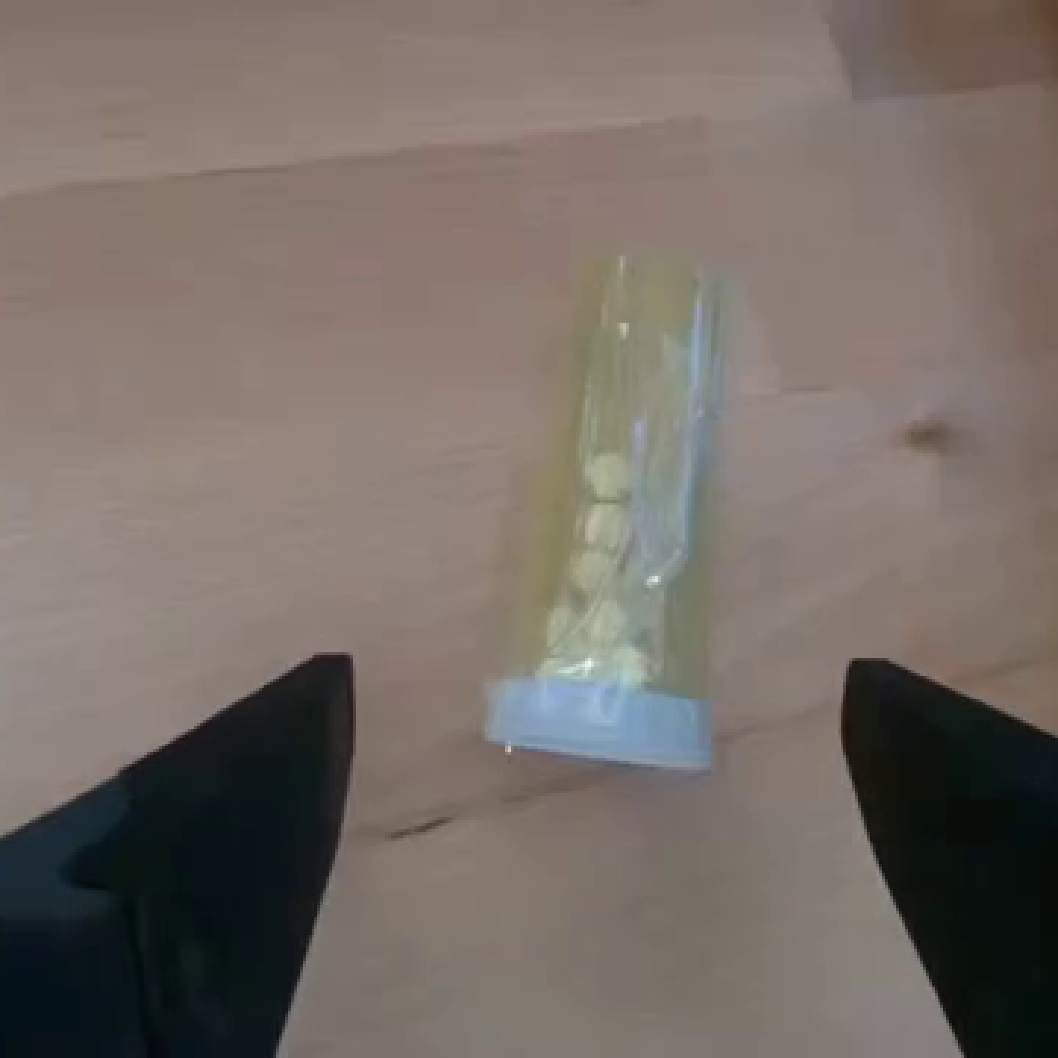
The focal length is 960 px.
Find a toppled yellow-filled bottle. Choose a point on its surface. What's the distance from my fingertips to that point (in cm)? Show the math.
Where the fingertips would meet: at (615, 685), depth ≈ 10.9 cm
Toppled yellow-filled bottle: at (598, 689), depth ≈ 12.3 cm
Forward = object depth - fingertip depth = 12.3 - 10.9 = 1.4 cm
Right of the fingertips ≈ -0.1 cm
Down from the fingertips ≈ 0.3 cm
Straight-line distance = √(forward² + right² + down²) = √(1.4² + (-0.1)² + 0.3²) = 1.4 cm
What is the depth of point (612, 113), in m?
0.15
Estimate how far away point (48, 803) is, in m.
0.12
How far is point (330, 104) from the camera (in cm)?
14.0
